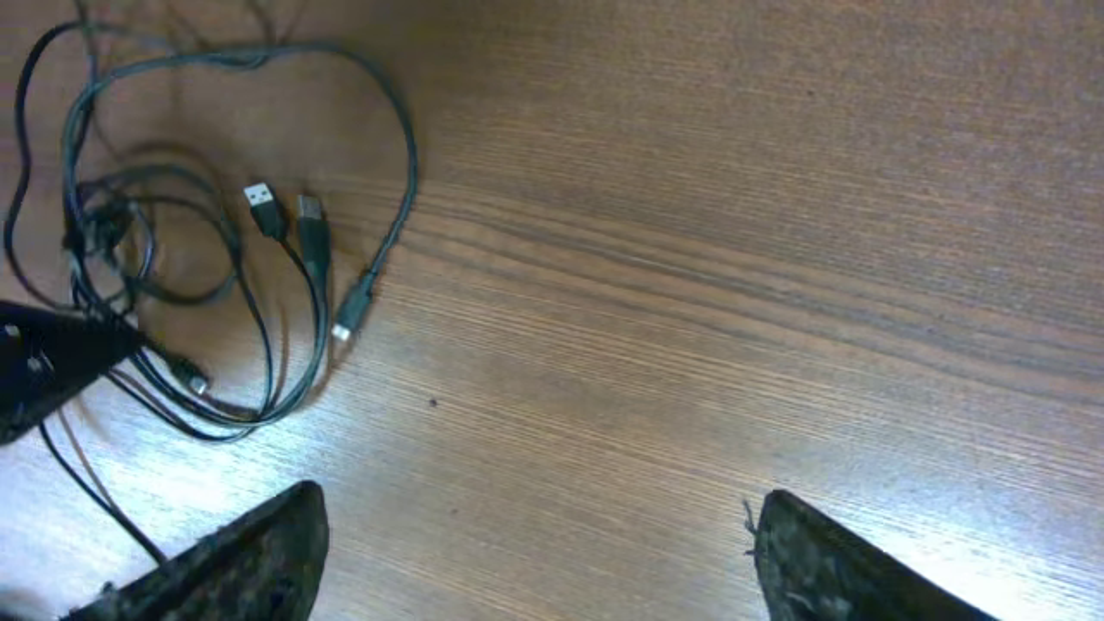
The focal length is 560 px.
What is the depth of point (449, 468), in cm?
29.5
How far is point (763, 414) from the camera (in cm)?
25.1
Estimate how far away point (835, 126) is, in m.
0.232
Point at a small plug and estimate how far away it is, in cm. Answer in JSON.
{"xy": [266, 209], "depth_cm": 30.5}
